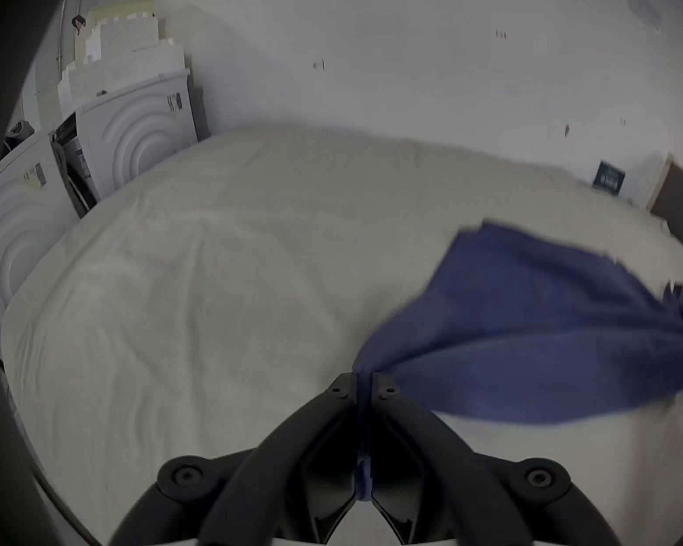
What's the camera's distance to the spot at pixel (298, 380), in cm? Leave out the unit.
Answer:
17.5
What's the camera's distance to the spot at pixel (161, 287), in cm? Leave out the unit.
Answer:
23.8
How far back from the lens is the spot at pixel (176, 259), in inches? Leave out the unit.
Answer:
10.3
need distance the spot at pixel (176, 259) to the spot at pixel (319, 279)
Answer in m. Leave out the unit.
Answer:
0.183
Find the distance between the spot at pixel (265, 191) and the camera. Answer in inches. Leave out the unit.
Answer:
13.5
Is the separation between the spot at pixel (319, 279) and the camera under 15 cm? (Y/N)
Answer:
N
